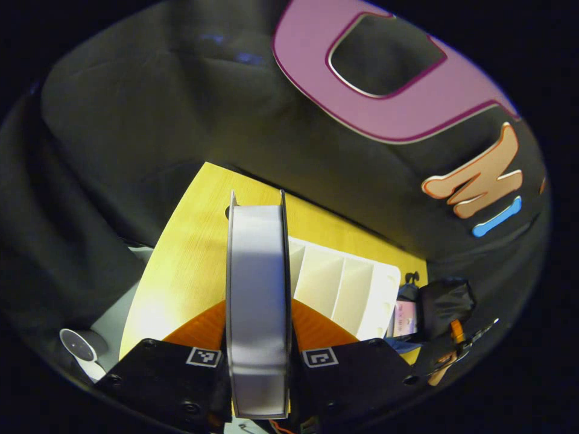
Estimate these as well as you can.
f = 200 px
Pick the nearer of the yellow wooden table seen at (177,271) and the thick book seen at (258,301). the thick book
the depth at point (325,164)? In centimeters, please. 37.9 cm
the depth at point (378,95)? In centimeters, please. 20.1 cm
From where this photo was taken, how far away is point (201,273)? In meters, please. 0.353 m
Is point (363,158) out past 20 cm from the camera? yes
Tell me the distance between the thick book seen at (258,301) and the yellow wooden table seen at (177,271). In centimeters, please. 31.6 cm
